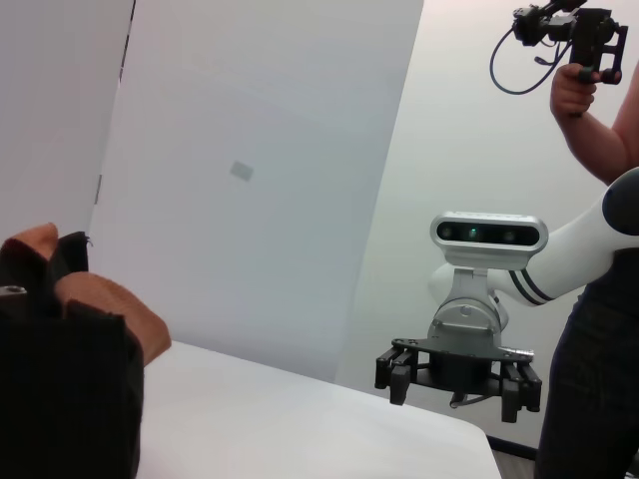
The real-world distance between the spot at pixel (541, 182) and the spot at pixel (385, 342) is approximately 0.82 m.
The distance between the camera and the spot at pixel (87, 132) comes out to 0.87 m.
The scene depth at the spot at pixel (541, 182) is 2.22 m.
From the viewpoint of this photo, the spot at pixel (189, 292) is 0.93 m away.
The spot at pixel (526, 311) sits 2.29 m from the camera.
